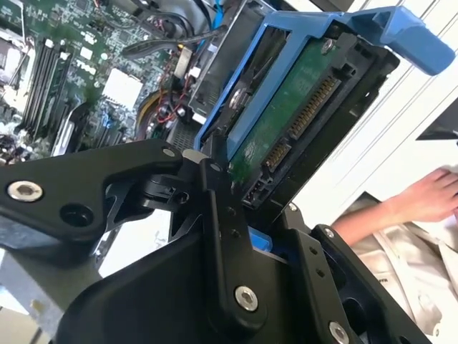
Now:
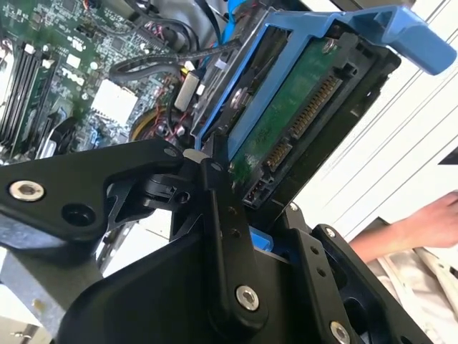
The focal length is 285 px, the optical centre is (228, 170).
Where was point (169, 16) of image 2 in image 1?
[168, 10]
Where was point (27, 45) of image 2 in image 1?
[47, 40]
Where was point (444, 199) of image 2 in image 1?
[431, 175]
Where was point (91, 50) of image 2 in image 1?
[101, 43]
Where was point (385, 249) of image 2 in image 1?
[377, 225]
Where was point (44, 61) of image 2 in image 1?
[62, 53]
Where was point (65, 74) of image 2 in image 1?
[79, 65]
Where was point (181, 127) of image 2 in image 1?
[182, 109]
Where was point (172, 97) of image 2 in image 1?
[173, 79]
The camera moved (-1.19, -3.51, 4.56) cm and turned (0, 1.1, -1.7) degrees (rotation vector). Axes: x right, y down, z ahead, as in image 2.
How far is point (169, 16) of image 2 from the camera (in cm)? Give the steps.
Same point in image 1: (168, 10)
Lens distortion: small
Corrected for the turn = (168, 10) rotated by (0, -1.1, 1.7) degrees = (167, 8)
Shift in y = 8 - 16 = -8 px, too small to triangulate
Depth by eye ≈ 32.0 cm
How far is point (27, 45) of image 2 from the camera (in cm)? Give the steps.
Same point in image 1: (47, 40)
Lens distortion: small
Corrected for the turn = (47, 40) rotated by (0, -1.1, 1.7) degrees = (43, 33)
Shift in x = 43 - 27 = 16 px
Pixels from centre = 43 - 228 = -185 px
Depth = (focal length × move right - pixels from centre × move ahead) / shift = (285 × (-1.19) - (-185) × 4.56) / 16 = (-339.15 - (-843.6)) / 16 = 504.45 / 16 = 31.5 cm
